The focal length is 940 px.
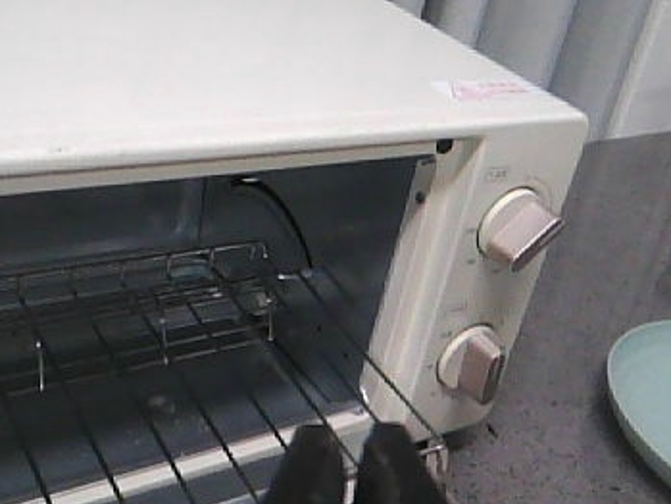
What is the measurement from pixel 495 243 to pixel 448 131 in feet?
0.214

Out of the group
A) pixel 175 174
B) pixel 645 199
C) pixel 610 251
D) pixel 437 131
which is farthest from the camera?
pixel 645 199

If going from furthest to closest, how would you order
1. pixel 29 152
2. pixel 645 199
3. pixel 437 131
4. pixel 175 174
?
pixel 645 199 → pixel 437 131 → pixel 175 174 → pixel 29 152

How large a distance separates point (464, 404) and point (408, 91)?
167mm

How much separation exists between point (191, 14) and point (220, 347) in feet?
0.614

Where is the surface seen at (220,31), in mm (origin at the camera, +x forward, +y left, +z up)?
(413, 50, 96)

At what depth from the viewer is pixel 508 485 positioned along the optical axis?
1.598 feet

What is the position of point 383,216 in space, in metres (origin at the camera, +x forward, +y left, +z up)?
(0.452, -0.023, 0.017)

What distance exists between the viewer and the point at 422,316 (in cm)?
42.4

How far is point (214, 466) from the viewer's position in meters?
0.413

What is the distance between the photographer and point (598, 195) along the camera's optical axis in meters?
0.814

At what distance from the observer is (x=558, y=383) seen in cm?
57.1

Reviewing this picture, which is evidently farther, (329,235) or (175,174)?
(329,235)

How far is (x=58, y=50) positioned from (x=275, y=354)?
0.742 ft

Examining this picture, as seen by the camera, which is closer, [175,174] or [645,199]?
[175,174]

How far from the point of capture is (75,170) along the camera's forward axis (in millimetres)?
289

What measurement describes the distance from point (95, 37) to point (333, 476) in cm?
31.8

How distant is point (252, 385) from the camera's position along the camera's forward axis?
0.500m

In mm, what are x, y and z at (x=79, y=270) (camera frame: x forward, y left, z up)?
(534, 143, -10)

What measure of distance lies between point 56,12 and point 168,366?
192 mm

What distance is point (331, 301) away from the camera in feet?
1.629

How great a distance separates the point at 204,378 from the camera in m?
0.498

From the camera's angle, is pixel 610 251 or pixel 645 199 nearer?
pixel 610 251
